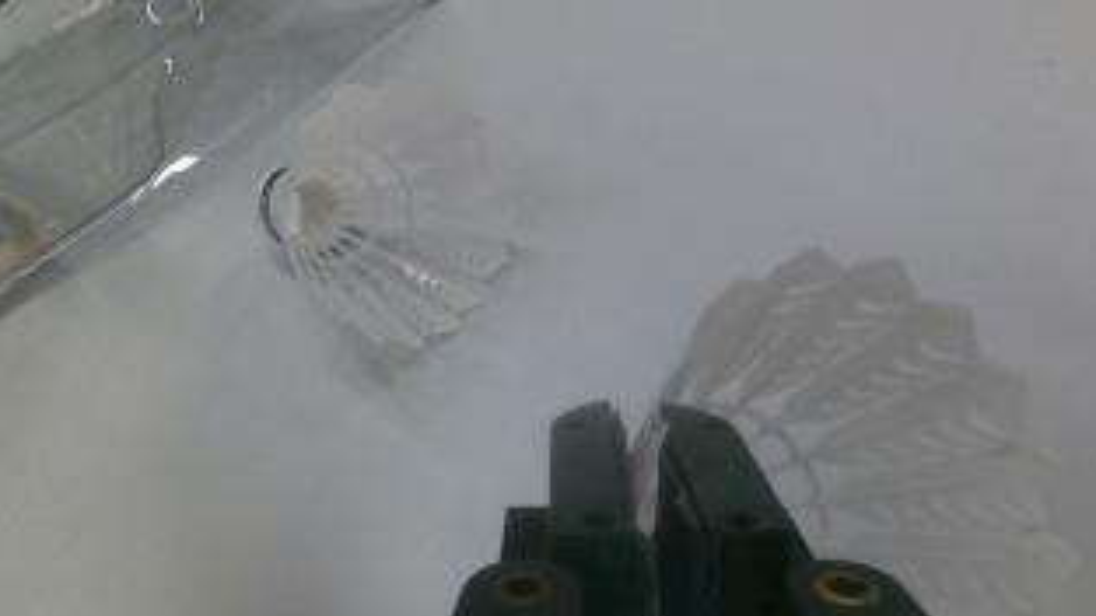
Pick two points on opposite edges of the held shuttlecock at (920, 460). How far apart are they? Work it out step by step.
Actual size ≈ 9.7 cm
Edge pixels: (744, 280), (1055, 598)
Size in pixels = sqrt((1055 - 744)^2 + (598 - 280)^2) = 445 px
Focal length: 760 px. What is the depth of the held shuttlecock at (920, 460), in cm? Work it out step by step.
Depth = focal length * actual size / size in pixels = 760 * 9.7 / 445 = 16.6 cm
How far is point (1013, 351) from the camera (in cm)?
16.2
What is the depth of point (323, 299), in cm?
22.0
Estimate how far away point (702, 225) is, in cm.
20.5
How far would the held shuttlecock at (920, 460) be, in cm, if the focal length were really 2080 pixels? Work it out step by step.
Depth = focal length * actual size / size in pixels = 2080 * 9.7 / 445 = 45.3 cm
